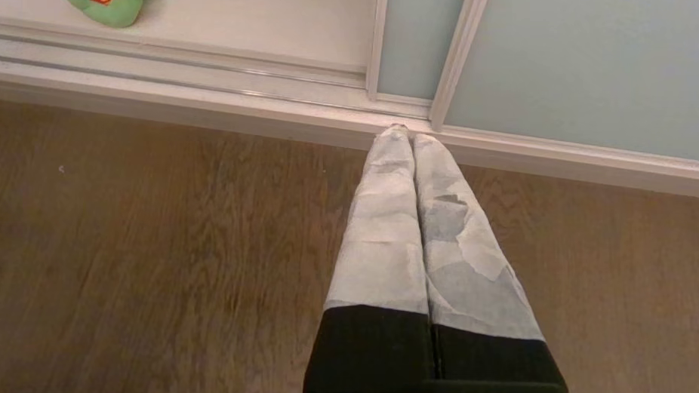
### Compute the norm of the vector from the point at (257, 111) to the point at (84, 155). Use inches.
11.1 inches

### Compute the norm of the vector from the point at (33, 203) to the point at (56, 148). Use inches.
3.6 inches

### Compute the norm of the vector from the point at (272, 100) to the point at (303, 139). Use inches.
3.2 inches

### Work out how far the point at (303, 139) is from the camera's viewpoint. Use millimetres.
780 millimetres

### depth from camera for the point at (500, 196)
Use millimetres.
763 millimetres

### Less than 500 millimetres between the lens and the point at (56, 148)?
no

